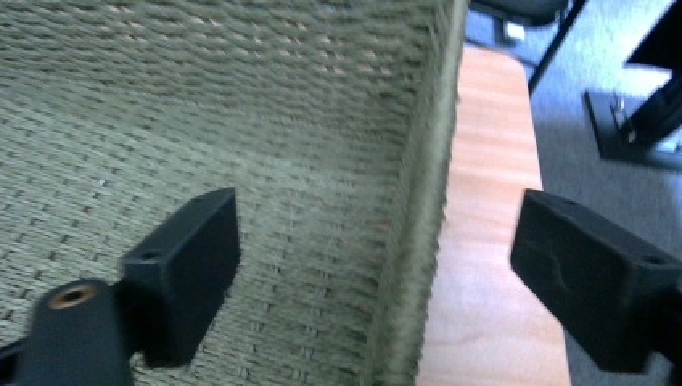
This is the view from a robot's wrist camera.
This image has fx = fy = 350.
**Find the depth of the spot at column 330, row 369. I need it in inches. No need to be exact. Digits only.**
7

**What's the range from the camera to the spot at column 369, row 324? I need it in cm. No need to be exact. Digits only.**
18

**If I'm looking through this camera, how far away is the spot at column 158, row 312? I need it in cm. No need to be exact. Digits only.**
6

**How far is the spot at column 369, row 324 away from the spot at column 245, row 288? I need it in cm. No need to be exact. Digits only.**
7

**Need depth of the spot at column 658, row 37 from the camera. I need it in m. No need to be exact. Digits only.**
0.87

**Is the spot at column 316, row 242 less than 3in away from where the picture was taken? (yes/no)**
No

